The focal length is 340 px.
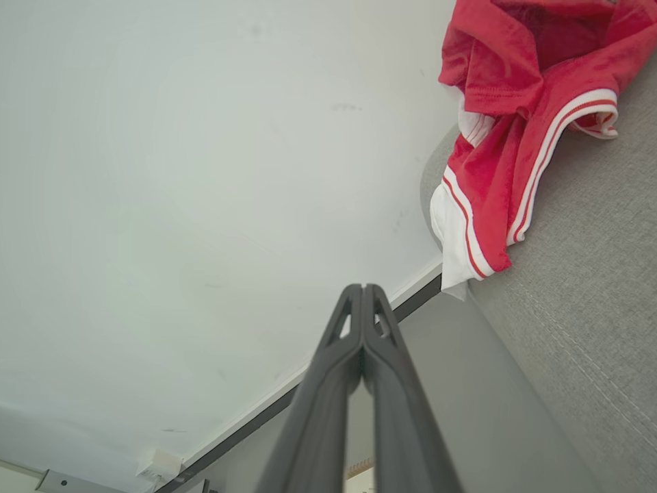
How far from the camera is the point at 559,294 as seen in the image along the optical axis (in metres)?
0.196

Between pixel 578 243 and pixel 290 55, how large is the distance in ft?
1.591

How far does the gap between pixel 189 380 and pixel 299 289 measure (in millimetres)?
387

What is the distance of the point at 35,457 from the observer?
94.3 centimetres

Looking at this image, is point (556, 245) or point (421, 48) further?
point (421, 48)

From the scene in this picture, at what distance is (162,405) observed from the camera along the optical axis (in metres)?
0.873

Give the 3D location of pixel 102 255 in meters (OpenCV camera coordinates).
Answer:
(-0.424, 0.017, 0.666)

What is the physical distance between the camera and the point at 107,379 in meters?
0.819

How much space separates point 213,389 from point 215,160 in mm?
585

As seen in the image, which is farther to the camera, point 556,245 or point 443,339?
point 443,339

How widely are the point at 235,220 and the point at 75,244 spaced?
296 mm

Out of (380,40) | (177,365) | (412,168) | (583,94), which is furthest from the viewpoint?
(177,365)

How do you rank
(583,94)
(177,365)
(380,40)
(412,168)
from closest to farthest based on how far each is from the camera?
(583,94) < (380,40) < (412,168) < (177,365)

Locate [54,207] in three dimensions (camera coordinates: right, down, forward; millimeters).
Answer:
(-473, -67, 618)

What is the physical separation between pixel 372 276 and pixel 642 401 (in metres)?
0.582

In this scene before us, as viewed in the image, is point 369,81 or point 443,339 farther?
point 443,339

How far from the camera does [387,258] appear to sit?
70.2 centimetres

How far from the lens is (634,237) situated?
0.545 feet

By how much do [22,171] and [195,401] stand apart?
620mm

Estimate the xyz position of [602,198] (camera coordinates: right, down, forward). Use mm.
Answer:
(174, -32, 193)

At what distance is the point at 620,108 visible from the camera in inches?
8.33

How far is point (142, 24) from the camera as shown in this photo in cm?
49.9

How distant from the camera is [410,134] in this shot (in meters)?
0.584
